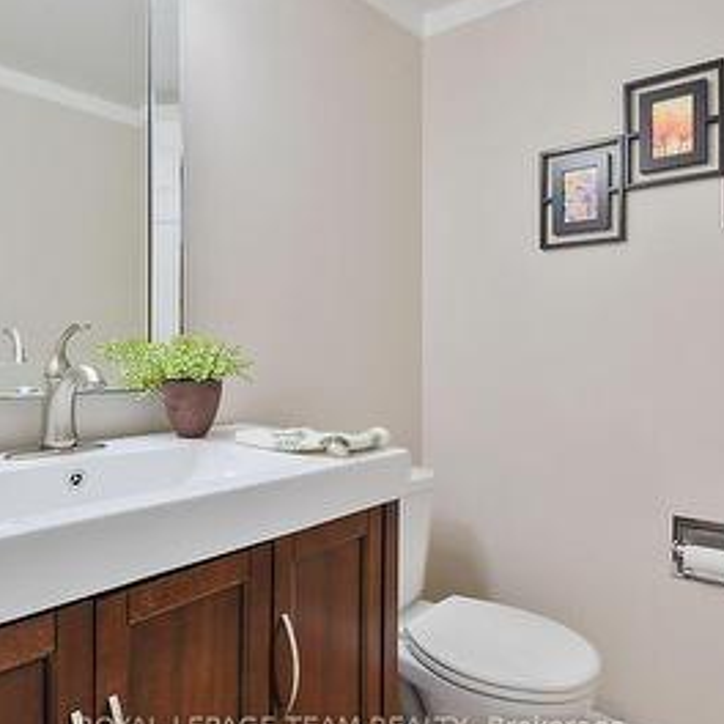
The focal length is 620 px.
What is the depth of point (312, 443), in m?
1.168
